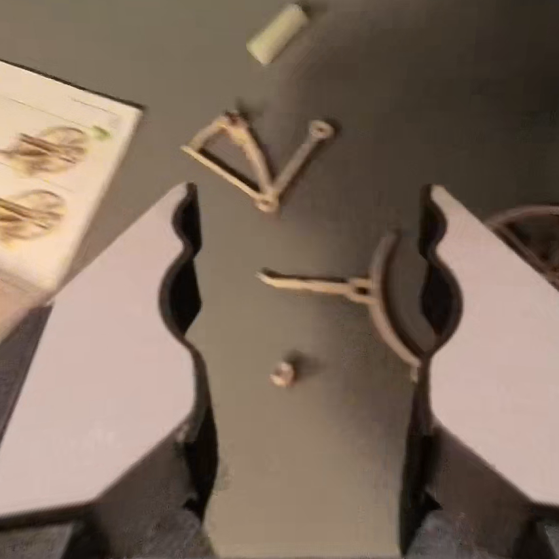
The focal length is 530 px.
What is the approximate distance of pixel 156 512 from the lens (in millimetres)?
71

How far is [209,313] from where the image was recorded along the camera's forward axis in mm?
216

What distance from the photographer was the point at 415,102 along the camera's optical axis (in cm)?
20.9

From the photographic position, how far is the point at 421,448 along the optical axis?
78 mm

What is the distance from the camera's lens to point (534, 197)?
0.634 feet

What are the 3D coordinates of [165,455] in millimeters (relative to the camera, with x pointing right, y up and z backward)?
(-14, -22, -71)

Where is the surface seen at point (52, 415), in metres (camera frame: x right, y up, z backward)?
(-0.030, -0.018, -0.076)

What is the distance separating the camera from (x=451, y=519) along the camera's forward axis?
0.073 metres

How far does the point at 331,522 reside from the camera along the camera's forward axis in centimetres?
19.4

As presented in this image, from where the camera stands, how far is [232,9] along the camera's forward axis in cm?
23.5

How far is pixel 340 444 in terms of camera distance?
0.646 ft
